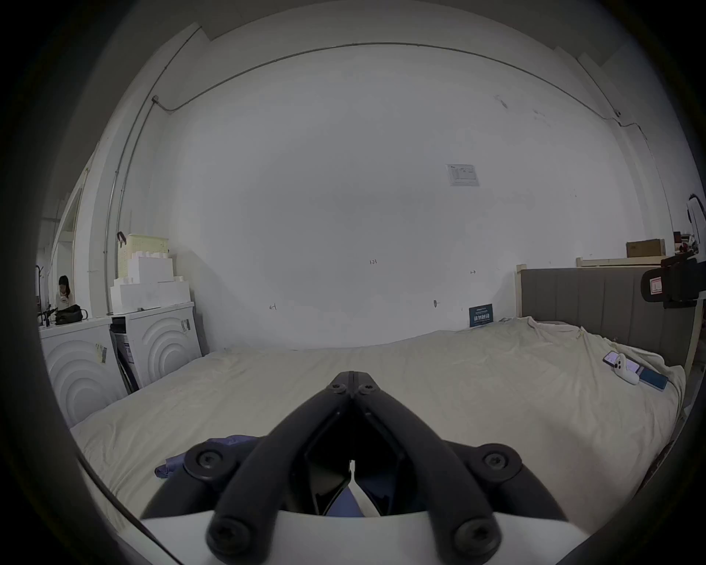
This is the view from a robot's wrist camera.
- point column 276, row 384 → point column 455, row 423 length (mm): 637
- point column 463, row 320 distance from point column 385, row 108 (mm): 1550
- farther of point column 428, row 244 and point column 276, row 384: point column 428, row 244
- point column 277, row 188 camera range (mm): 1210
- point column 385, row 108 or point column 455, row 423 nearer camera: point column 455, row 423
- camera range to point column 463, row 320 (mm): 1160
